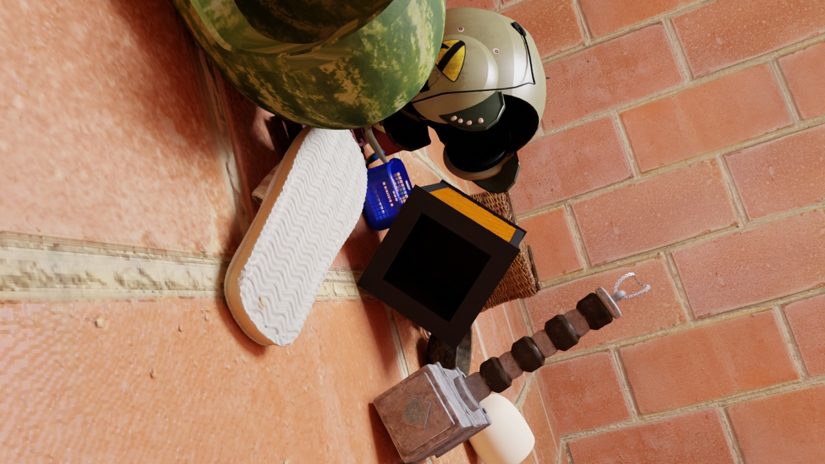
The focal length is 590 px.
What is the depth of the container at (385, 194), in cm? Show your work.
Edge pixels: (391, 158), (384, 230)
Actual span across the line of sight ~ 10.4 cm
Apparent span = sqrt((391 - 384)**2 + (230 - 158)**2) = 72 px
Depth = focal length * actual span / apparent span = 590 * 10.4 / 72 = 85.2 cm
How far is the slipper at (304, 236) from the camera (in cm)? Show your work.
Edge pixels: (350, 131), (247, 335)
Actual span across the line of sight ~ 20.6 cm
Apparent span = sqrt((350 - 247)**2 + (335 - 131)**2) = 229 px
Depth = focal length * actual span / apparent span = 590 * 20.6 / 229 = 53.1 cm
